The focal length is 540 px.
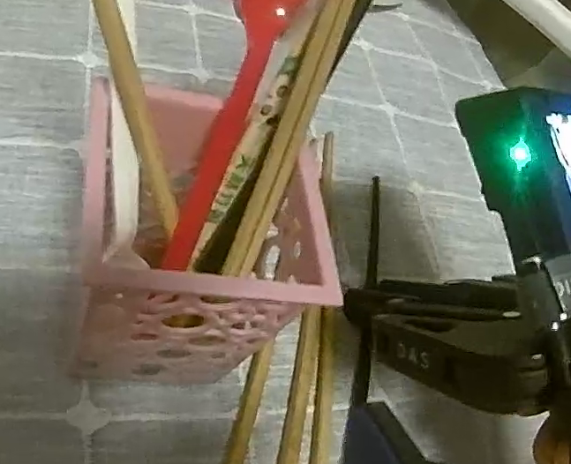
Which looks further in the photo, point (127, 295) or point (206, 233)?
point (206, 233)

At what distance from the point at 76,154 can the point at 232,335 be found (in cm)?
14.2

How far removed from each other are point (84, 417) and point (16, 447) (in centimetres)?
3.1

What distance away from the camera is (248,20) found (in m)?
0.168

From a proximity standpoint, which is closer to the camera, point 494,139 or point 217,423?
point 494,139

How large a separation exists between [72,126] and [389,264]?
7.66 inches

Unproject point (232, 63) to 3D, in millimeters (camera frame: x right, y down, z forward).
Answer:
(-32, -113, 352)

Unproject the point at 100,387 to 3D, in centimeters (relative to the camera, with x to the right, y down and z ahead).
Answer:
(-7.5, 6.4, 20.7)

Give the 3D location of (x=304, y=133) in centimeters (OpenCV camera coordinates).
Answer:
(0.7, -3.3, 18.3)

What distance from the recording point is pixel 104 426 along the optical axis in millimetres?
200

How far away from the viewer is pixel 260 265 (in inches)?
7.92

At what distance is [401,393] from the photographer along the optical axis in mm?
271

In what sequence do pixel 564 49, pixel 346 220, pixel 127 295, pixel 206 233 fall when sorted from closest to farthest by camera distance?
pixel 127 295 → pixel 206 233 → pixel 346 220 → pixel 564 49

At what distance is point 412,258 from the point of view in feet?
1.076

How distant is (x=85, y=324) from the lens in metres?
0.160

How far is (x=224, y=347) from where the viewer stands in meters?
0.190

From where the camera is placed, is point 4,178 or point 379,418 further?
point 4,178

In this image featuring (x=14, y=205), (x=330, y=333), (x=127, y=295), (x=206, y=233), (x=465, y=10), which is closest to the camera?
(x=127, y=295)

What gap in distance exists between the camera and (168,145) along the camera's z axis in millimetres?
192

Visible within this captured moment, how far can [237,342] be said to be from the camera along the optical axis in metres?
0.188

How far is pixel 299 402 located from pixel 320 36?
15.7 cm

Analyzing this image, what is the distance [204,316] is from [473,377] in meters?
0.090

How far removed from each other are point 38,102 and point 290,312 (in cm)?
19.3
